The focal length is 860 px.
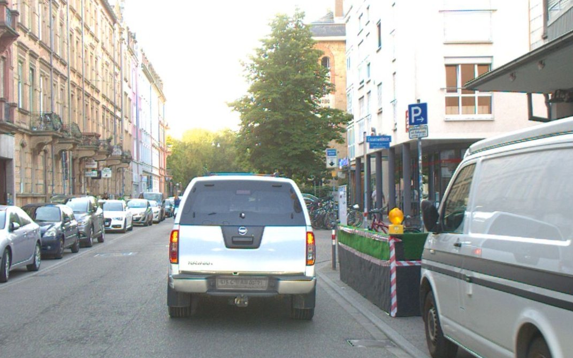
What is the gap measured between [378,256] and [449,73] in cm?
2689

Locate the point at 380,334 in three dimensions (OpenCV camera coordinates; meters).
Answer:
(1.08, 1.72, 10.05)

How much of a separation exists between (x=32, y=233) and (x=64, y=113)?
105 ft

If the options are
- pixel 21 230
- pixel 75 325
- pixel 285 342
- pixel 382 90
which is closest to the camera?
pixel 285 342

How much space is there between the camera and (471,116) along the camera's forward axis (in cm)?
3293

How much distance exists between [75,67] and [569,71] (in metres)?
41.3

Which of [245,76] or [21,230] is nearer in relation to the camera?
[21,230]

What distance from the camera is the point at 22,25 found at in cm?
3865

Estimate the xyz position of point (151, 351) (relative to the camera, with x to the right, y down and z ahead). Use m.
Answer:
(-1.34, 1.63, 8.48)

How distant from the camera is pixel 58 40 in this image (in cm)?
4750

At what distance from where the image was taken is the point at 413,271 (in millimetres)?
11433

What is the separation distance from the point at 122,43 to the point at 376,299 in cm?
6828

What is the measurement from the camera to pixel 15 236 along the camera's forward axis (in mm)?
17286

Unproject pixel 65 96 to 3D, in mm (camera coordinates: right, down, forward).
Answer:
(-12815, -4582, 49455)

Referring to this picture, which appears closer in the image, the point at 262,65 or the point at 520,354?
the point at 520,354

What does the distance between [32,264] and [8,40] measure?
17471 mm

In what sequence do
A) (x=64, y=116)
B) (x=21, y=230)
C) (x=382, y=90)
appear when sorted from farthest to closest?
(x=64, y=116), (x=382, y=90), (x=21, y=230)

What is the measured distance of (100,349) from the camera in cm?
861

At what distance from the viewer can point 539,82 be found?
17.9m

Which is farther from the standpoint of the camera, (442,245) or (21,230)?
(21,230)

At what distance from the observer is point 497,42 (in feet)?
108

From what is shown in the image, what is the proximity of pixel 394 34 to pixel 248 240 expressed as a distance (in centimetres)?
2833

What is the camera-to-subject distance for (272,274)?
392 inches
